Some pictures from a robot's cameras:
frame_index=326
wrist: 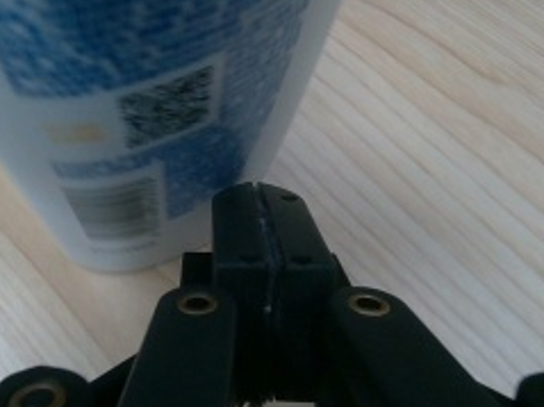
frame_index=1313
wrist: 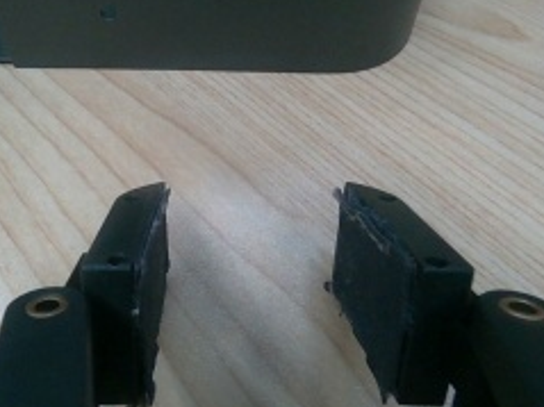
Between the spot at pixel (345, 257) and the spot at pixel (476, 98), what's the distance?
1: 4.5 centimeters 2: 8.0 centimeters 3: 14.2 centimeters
2
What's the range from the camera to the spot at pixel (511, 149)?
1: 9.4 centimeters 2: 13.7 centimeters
2
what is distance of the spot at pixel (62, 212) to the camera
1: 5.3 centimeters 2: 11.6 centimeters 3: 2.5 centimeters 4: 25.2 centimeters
2
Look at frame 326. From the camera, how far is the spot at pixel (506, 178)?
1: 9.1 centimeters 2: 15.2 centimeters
2
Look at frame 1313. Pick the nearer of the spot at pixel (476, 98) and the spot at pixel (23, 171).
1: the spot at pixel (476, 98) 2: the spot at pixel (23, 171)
2
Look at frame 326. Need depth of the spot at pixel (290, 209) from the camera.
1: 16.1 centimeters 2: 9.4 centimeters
2
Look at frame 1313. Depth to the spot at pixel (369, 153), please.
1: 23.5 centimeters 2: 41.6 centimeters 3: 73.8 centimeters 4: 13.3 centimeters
4
